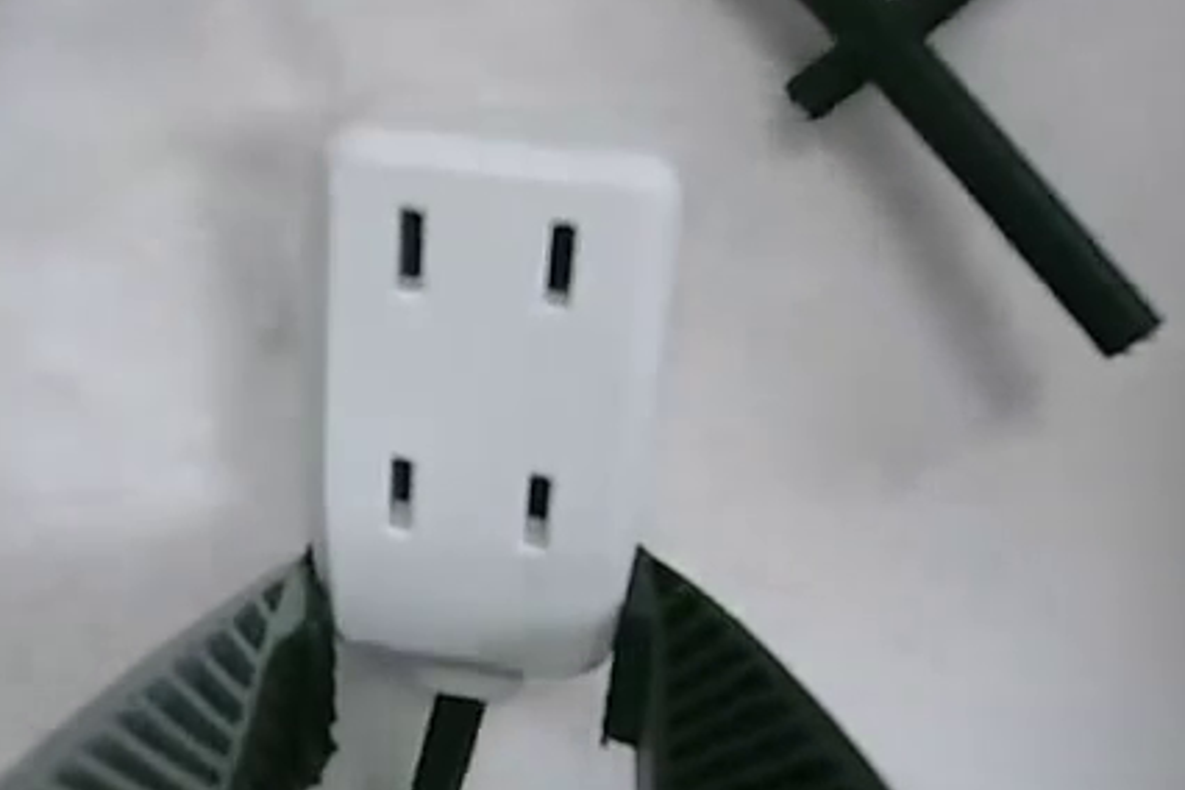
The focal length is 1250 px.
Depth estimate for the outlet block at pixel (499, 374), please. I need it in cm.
10.1 cm
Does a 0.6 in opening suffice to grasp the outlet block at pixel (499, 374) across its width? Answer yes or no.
no
